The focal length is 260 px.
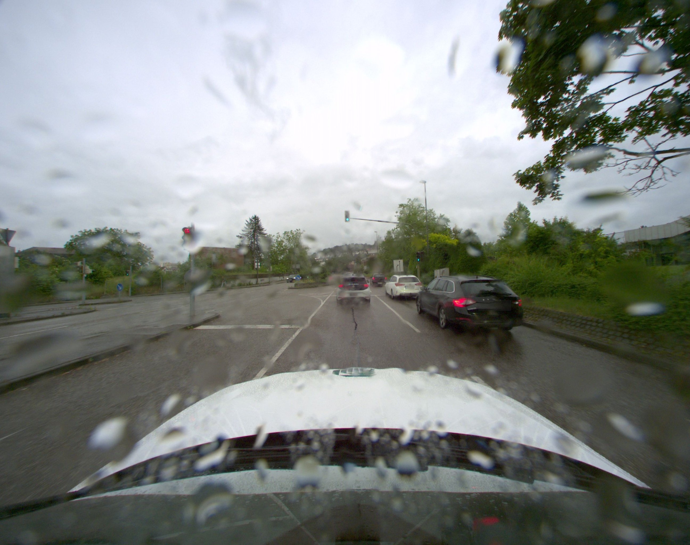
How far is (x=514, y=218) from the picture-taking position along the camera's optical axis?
40.0 meters

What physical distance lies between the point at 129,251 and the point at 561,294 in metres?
81.7

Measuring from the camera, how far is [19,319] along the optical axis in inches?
408

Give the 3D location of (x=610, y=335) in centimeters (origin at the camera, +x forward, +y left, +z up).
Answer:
(550, -556, -135)

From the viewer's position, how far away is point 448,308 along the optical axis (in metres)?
6.37

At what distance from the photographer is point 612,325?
5.61 metres

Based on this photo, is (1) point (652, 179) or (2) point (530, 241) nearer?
(1) point (652, 179)

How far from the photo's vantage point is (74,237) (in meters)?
58.0

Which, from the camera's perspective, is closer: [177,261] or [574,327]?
[574,327]

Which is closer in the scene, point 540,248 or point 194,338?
point 194,338

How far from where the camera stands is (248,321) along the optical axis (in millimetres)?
8662

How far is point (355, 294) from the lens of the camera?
12.8m

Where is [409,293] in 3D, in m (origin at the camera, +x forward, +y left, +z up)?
(14.34, -3.29, -1.21)

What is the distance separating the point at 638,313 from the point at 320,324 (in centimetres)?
729

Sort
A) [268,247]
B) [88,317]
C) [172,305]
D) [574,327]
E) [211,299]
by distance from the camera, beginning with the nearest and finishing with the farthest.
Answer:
[574,327] < [88,317] < [172,305] < [211,299] < [268,247]

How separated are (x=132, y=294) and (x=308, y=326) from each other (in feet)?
103

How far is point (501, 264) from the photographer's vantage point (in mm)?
14105

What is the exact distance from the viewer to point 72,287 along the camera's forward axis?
93.9 ft

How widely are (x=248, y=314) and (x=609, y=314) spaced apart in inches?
427

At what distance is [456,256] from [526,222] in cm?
2580

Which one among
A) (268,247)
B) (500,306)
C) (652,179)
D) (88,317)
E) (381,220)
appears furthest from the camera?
(268,247)

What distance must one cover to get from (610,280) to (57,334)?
17325 mm

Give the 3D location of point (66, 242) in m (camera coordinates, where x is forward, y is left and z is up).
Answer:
(55.63, 60.99, 5.96)
